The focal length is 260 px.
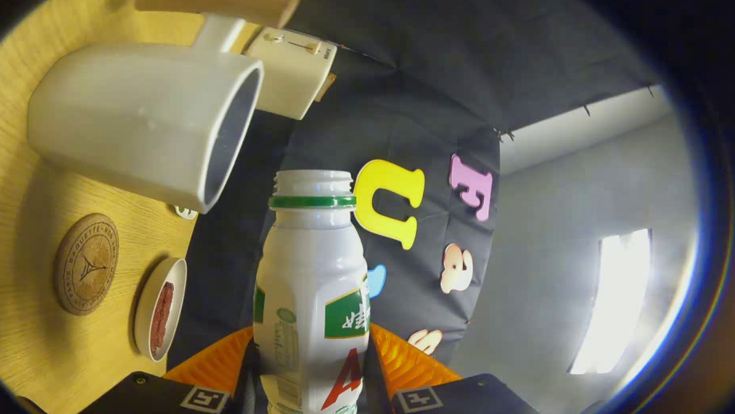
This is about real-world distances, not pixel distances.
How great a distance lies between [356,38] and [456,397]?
1455 mm

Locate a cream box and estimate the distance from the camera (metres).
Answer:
(290, 73), 0.445 metres

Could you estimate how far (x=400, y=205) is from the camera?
1.105m

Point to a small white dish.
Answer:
(160,308)

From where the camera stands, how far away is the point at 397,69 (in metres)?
1.322

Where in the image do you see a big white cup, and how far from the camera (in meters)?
(143,117), 0.062 meters

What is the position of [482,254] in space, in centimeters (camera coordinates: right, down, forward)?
(66.0, 28.9, 136.2)

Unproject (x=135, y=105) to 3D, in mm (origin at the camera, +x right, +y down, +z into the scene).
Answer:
(-79, -45, 59)

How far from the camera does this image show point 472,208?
4.576 ft

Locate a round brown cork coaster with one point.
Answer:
(86, 264)

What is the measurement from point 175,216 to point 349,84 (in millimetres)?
1027

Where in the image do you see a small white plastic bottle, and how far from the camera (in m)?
(312,301), 0.092 m

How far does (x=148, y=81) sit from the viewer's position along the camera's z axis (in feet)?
0.199

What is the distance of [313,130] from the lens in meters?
0.947

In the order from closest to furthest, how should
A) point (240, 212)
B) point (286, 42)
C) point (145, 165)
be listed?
point (145, 165)
point (286, 42)
point (240, 212)

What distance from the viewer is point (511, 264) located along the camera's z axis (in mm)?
2456

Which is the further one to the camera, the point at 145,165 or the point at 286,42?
the point at 286,42

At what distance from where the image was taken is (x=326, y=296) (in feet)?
0.311

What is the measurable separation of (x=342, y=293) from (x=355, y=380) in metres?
0.058

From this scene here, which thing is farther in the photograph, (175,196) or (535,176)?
(535,176)

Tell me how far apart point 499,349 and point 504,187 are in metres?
2.186

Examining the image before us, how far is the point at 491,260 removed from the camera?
8.724 feet
